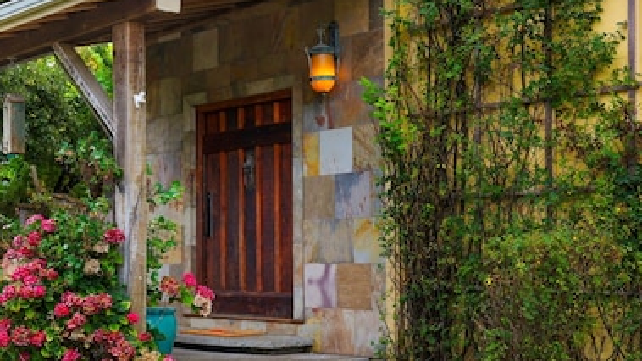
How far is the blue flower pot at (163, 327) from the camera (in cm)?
669.5
